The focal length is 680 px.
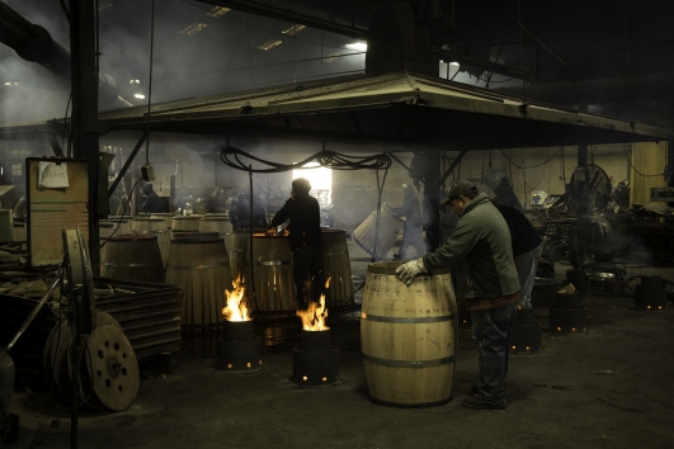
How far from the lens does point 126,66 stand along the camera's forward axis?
2271 centimetres

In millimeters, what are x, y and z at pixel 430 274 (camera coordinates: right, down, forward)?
(827, 441, 5973)

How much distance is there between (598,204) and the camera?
1756 centimetres

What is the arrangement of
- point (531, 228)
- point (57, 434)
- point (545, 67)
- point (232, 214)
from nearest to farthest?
1. point (57, 434)
2. point (531, 228)
3. point (232, 214)
4. point (545, 67)

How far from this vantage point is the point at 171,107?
31.2ft

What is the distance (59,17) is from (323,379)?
16.8m

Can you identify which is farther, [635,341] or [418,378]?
[635,341]

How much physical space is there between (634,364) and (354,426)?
3759 mm

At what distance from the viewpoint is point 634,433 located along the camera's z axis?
17.6ft

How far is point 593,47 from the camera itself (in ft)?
66.0

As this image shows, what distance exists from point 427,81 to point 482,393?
3.71m

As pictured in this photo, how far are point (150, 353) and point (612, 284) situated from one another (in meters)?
9.39

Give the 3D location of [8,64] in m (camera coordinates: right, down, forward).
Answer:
(-8.19, -4.00, 17.09)

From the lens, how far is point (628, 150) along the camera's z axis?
96.2 feet

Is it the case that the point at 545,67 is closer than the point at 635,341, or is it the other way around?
the point at 635,341

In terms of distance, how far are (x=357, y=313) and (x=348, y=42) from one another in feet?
51.7

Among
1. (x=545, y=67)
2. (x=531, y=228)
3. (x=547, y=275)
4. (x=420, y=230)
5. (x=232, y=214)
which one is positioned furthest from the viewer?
(x=545, y=67)

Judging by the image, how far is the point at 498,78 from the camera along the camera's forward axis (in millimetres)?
31086

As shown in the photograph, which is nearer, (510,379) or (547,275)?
(510,379)

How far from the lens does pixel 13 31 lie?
458 inches

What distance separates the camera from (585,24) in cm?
1947

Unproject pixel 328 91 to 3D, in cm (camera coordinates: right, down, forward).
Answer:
(-10, -154, 788)

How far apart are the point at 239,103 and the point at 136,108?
8.49 feet
